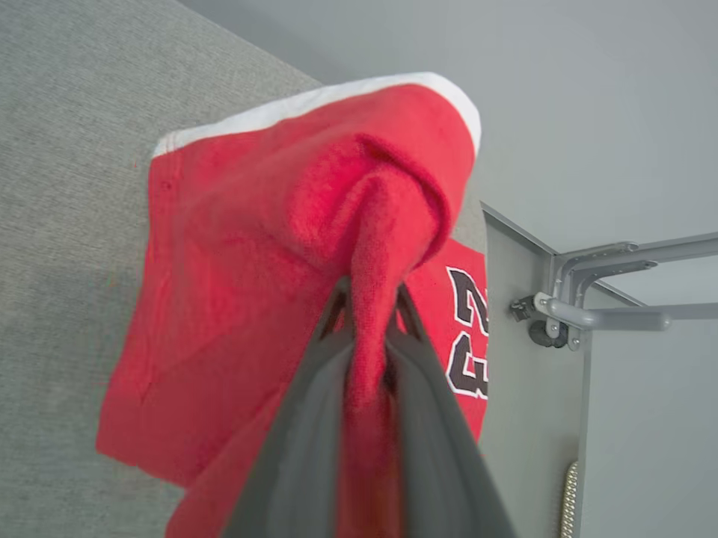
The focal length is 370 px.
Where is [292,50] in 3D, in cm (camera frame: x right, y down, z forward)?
(-9.7, -32.0, 52.8)

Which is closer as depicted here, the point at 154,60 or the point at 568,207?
the point at 154,60

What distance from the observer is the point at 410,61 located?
0.496 m

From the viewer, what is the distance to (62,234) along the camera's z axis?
168 millimetres

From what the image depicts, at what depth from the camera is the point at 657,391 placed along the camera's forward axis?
0.719 meters

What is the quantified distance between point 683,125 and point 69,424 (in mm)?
713

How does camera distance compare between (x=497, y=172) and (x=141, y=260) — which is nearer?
(x=141, y=260)

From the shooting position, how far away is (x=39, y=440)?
15.0 centimetres

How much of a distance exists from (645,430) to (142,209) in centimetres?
93.9

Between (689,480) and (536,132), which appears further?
(689,480)

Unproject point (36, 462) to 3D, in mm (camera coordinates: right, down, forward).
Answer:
(-132, 79, 149)

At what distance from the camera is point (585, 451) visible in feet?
2.417

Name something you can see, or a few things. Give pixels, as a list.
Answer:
- garment (234, 284)
- white band (286, 112)

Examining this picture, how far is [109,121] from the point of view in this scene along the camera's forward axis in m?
0.189

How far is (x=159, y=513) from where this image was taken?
16.7cm

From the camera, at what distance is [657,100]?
1.492ft

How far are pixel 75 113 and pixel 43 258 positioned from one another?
2.96 inches

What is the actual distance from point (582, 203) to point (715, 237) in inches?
10.16
